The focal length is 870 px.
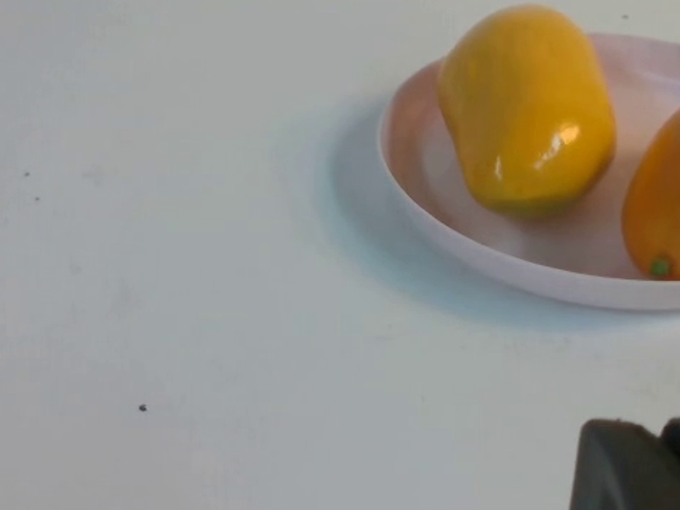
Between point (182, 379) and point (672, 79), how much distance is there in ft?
0.87

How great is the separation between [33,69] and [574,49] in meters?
0.28

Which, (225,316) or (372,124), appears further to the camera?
(372,124)

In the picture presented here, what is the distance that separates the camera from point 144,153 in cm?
39.3

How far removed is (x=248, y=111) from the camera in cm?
41.8

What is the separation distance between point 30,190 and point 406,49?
0.668 ft

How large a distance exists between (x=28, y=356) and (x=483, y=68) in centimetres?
19.3

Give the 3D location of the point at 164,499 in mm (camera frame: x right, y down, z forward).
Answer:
(-52, 72, 252)

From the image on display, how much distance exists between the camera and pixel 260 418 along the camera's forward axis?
0.902 feet

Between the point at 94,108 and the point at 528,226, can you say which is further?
the point at 94,108

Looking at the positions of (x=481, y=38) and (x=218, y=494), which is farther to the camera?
(x=481, y=38)

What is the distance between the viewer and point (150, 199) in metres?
0.37

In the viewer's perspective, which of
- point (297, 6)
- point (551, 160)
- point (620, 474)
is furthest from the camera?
point (297, 6)

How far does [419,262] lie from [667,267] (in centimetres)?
8.8

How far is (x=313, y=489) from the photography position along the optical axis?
0.25 meters

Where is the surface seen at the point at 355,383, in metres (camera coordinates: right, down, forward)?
(0.005, 0.043, 0.285)

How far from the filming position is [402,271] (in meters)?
0.33

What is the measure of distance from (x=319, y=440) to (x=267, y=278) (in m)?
0.08

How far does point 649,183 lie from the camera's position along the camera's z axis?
29.1 centimetres

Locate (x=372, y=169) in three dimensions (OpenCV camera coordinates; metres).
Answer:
(0.014, -0.037, 0.379)

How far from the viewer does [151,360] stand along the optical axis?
0.968 feet

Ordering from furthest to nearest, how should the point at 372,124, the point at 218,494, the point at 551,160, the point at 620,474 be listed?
the point at 372,124 > the point at 551,160 > the point at 218,494 > the point at 620,474

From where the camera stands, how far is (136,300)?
319mm
